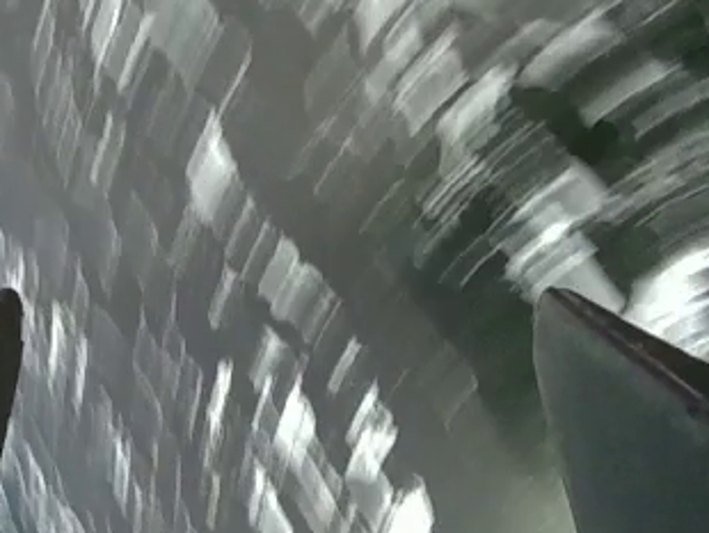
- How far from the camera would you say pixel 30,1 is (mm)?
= 445
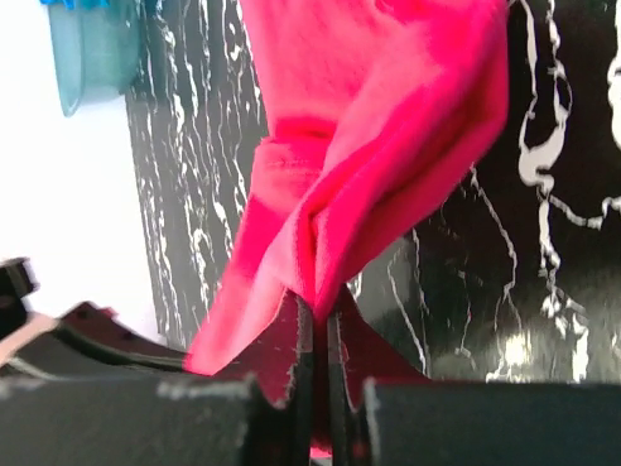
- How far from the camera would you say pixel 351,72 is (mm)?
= 257
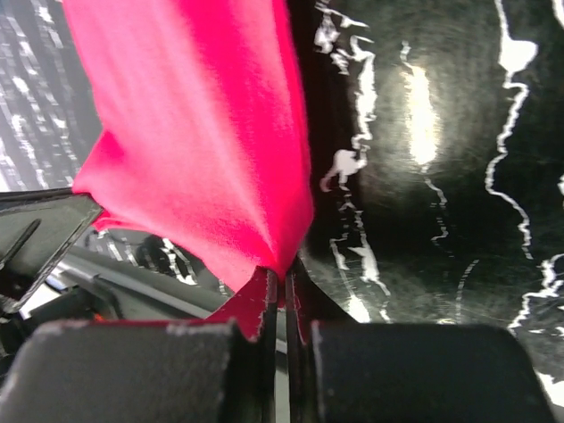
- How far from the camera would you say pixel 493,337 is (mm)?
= 33
